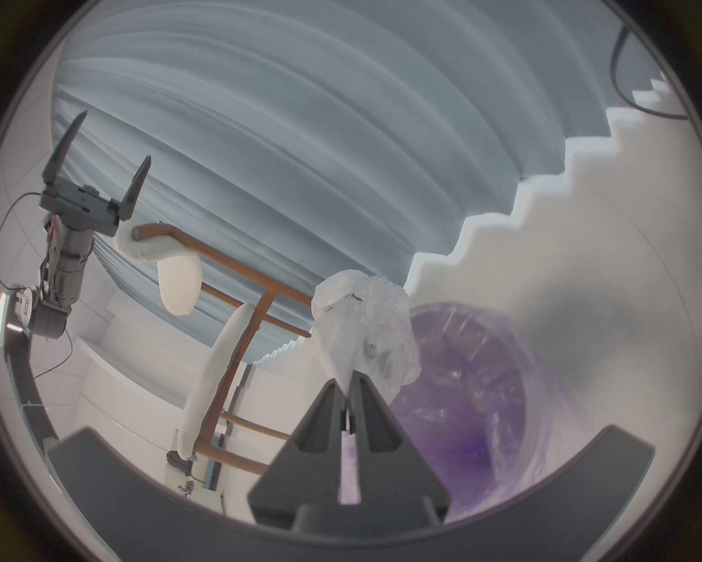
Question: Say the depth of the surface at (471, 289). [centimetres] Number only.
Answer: 40.8

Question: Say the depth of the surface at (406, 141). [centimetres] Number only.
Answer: 37.7

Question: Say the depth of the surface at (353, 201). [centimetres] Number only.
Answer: 51.8

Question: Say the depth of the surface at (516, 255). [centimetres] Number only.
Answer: 33.3

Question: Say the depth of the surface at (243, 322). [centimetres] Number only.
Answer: 35.5

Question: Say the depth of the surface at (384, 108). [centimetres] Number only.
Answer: 31.3

